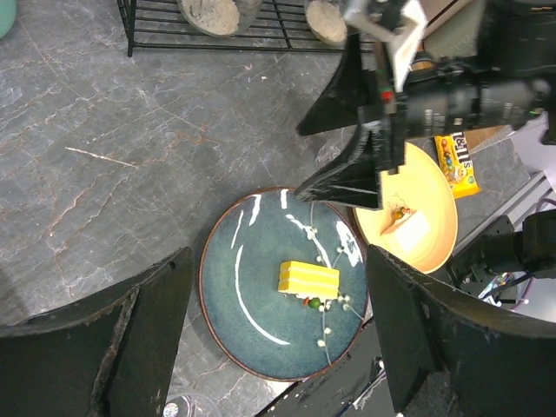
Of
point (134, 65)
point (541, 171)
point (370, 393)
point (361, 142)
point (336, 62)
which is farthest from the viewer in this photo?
point (541, 171)

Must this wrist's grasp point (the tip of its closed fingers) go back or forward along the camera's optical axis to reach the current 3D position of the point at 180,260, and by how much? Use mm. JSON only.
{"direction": "back", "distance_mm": 21}

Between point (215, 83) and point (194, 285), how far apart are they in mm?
248

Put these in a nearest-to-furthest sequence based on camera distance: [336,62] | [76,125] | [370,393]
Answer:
[76,125], [370,393], [336,62]

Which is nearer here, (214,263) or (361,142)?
(361,142)

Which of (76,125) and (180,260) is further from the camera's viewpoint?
(76,125)

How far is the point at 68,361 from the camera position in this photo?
62 mm

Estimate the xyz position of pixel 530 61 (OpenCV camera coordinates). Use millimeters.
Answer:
(160, -96, 219)

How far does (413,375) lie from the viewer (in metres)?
0.095

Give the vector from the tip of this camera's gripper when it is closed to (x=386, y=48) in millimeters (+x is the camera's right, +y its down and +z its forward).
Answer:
(76, -135, 93)

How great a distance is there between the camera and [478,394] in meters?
0.066

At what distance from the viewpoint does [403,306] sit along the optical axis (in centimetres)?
10.1

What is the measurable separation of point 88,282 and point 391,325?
0.991 feet

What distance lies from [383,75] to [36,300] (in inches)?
13.58

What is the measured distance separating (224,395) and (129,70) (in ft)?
1.207

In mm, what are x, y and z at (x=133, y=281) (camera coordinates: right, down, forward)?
(-45, 22, 101)

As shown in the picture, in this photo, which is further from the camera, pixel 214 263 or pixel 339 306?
pixel 339 306

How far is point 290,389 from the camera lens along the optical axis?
14.96 inches

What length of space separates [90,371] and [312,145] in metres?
0.429

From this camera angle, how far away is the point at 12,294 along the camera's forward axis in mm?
291

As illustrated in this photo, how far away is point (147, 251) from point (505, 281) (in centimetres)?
56.8

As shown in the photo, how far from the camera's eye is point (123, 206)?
0.347 metres

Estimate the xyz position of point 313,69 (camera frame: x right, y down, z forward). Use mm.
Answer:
(44, -208, 506)

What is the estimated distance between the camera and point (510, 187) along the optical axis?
0.667 metres

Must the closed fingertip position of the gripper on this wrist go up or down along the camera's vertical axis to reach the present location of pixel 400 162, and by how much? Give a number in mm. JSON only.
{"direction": "up", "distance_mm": 58}

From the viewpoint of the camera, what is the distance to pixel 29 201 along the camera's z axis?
31.2 centimetres

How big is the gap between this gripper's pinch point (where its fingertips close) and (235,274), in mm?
231
